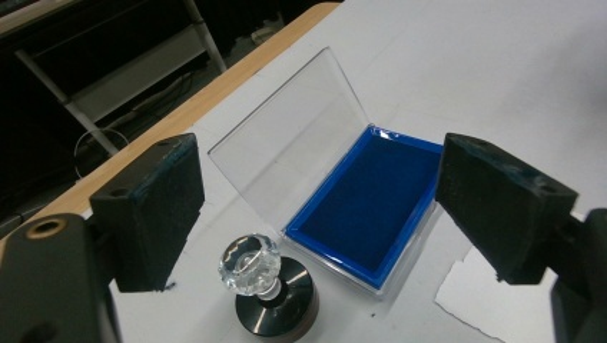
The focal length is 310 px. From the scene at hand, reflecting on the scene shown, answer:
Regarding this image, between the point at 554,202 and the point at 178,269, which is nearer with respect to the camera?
the point at 554,202

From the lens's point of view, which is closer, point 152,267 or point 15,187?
point 152,267

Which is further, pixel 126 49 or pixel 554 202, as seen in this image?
pixel 126 49

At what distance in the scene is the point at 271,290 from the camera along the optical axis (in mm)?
189

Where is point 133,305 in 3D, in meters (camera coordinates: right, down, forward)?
(-0.134, 0.105, 0.243)

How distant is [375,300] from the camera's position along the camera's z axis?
7.97 inches

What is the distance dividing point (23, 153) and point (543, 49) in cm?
173.4

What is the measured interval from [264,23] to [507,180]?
2.233 meters

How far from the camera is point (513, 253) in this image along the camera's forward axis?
74 mm

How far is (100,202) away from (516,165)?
3.87 inches

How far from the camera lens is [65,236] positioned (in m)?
0.060

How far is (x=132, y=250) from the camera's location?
69mm

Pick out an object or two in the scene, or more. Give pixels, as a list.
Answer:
- clear faceted knob [251,263]

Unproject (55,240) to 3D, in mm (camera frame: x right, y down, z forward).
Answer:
(-47, 13, 59)

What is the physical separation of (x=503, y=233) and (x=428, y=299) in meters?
0.139

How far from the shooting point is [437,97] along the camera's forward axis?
1.053 ft

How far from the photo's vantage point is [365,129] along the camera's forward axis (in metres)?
0.289

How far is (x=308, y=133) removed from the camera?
255 mm
